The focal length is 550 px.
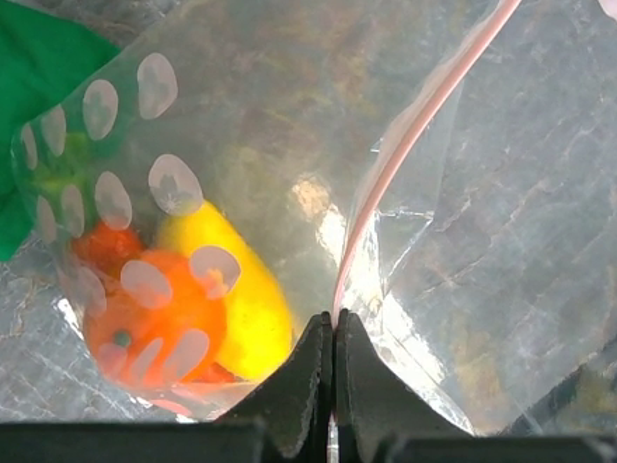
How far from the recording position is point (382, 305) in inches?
16.21

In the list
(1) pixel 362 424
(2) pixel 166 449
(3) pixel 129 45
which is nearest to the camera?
(2) pixel 166 449

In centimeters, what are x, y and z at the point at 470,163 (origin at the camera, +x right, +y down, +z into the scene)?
(12.4, -5.2, 41.9)

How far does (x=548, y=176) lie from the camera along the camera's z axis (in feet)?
1.426

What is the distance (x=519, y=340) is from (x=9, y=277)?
1.240ft

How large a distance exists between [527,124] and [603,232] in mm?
117

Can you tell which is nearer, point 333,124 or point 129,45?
point 129,45

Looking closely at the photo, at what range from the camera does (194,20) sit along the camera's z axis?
0.374 meters

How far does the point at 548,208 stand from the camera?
0.437 metres

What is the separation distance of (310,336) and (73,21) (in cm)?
31.0

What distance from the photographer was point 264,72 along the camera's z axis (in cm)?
40.6

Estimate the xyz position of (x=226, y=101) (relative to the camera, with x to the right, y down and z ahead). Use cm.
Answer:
(-5.7, -9.1, 39.7)

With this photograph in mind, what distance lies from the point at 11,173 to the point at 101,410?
0.164 m

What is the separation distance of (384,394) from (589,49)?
0.440m

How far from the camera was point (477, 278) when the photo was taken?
0.428 m

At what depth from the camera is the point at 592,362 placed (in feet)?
1.507

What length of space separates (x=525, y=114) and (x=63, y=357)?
37.8 cm

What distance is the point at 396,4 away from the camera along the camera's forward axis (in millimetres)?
419

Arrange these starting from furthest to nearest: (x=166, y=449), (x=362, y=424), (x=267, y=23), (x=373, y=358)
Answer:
(x=267, y=23), (x=373, y=358), (x=362, y=424), (x=166, y=449)

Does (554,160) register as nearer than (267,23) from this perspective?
No

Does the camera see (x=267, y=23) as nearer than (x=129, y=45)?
No

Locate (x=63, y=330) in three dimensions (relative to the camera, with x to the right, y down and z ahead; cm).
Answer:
(-16.0, 6.5, 36.6)

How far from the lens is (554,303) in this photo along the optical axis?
17.56 inches
